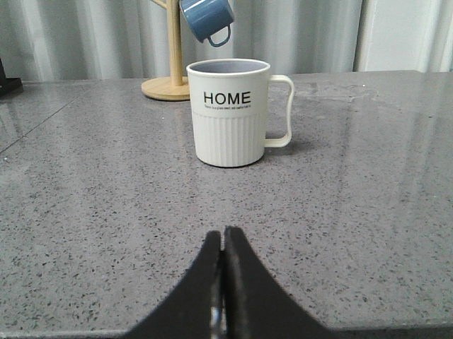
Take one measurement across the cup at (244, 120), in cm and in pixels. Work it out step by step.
Real span: about 10.9 cm
Endpoints: (238, 58), (249, 163)
Span in pixels = sqrt((249 - 238)^2 + (163 - 58)^2) = 106 px
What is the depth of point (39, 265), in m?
0.228
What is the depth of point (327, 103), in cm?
54.7
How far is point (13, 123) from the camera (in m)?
0.512
